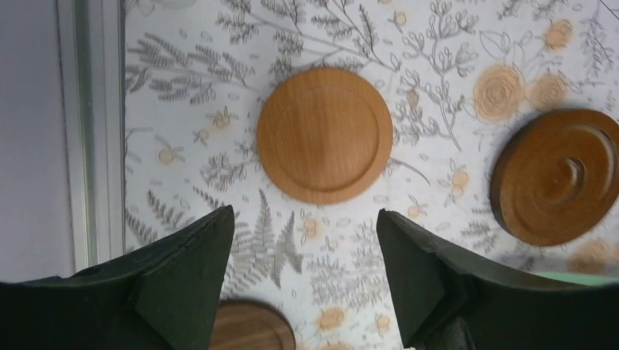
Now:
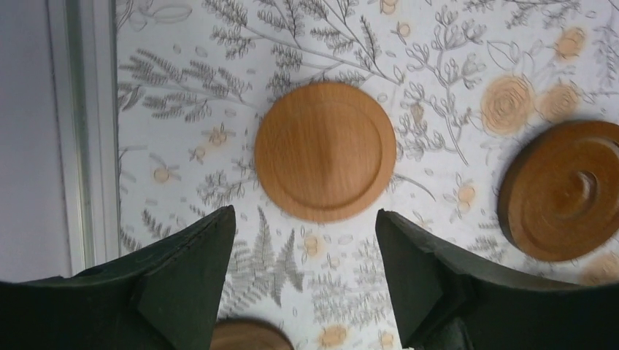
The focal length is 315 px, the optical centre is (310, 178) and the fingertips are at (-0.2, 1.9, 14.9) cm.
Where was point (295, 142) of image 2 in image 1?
[296, 125]
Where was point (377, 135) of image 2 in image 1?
[375, 121]
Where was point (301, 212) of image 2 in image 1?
[301, 194]
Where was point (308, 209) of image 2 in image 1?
[308, 191]
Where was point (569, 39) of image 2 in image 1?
[557, 31]
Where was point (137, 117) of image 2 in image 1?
[143, 99]
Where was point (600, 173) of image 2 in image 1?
[587, 160]
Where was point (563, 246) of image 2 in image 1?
[552, 231]
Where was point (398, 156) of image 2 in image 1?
[394, 141]
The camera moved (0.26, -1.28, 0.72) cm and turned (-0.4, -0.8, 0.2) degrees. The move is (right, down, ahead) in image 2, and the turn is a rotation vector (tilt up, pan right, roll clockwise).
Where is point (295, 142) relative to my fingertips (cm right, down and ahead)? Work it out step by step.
In image 1: (296, 125)
Lens distortion: small
With the camera's turn undone = (296, 125) rotated by (0.4, 0.8, -0.2) degrees = (300, 123)
Shift in y = 123 − 142 = -19 px
Pixels from centre = 123 − 178 = -55 px
Depth = (focal length × move down − pixels from centre × move ahead) / shift = (315 × (-1.28) − (-55) × 0.72) / (-19) = (-403.2 − (-39.6)) / (-19) = -363.6 / (-19) = 19.1 cm
Right of the camera = (x − centre x) × depth / focal length = (295 − 310) × 19.1 / 315 = -0.9 cm
Down from the camera = (y − centre y) × depth / focal length = (142 − 178) × 19.1 / 315 = -2.2 cm
Offset = (right, down, depth) − fingertips = (-0.9, -2.2, 19.1) − (-0.2, 1.9, 14.9) = (-0.7, -4.1, 4.2) cm
Between the fingers? no
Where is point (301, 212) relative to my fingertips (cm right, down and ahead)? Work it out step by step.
In image 1: (301, 194)
Lens distortion: small
With the camera's turn undone = (301, 194) rotated by (0.4, 0.8, -0.2) degrees = (305, 192)
Shift in y = 192 − 212 = -20 px
Pixels from centre = 192 − 178 = 14 px
Depth = (focal length × move down − pixels from centre × move ahead) / shift = (315 × (-1.28) − 14 × 0.72) / (-20) = (-403.2 − 10.08) / (-20) = -413.28 / (-20) = 20.7 cm
Right of the camera = (x − centre x) × depth / focal length = (301 − 310) × 20.7 / 315 = -0.6 cm
Down from the camera = (y − centre y) × depth / focal length = (212 − 178) × 20.7 / 315 = 2.2 cm
Offset = (right, down, depth) − fingertips = (-0.6, 2.2, 20.7) − (-0.2, 1.9, 14.9) = (-0.4, 0.3, 5.8) cm
Between the fingers? no
